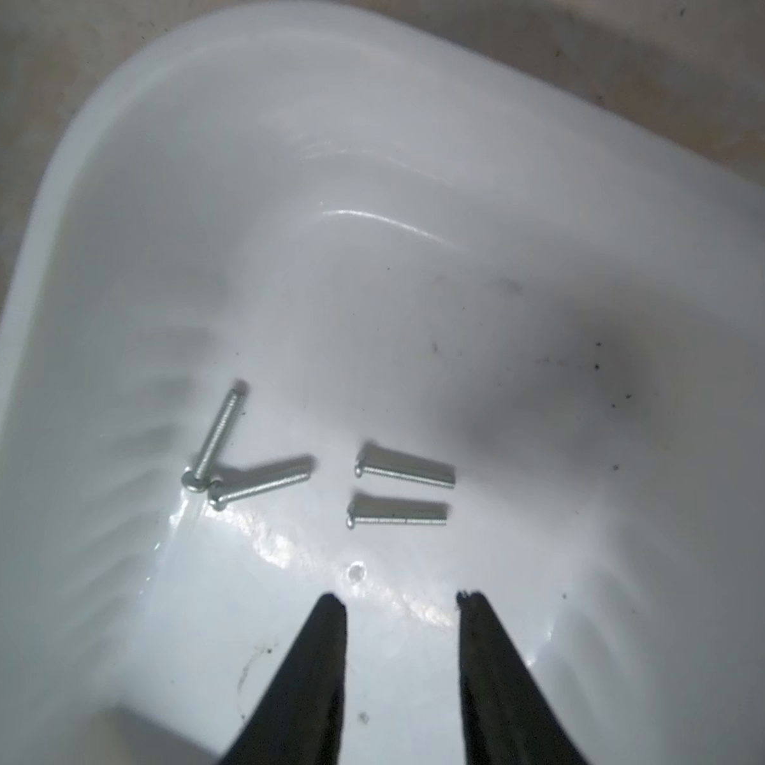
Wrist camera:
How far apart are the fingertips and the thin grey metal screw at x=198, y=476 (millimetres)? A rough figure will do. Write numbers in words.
Eighty-two millimetres

